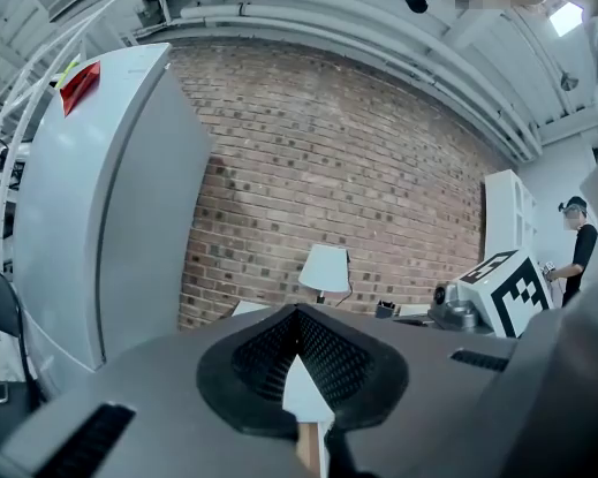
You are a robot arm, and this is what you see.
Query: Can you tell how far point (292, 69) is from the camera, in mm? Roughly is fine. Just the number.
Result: 842
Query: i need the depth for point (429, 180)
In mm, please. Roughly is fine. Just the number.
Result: 1007
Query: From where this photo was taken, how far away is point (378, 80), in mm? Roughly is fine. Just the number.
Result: 941
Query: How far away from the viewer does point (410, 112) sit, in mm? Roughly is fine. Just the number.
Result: 985
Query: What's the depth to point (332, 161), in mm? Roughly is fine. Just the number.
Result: 897
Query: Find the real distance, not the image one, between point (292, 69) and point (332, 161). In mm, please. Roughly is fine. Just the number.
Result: 724
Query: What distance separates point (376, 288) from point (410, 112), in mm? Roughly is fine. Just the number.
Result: 1291
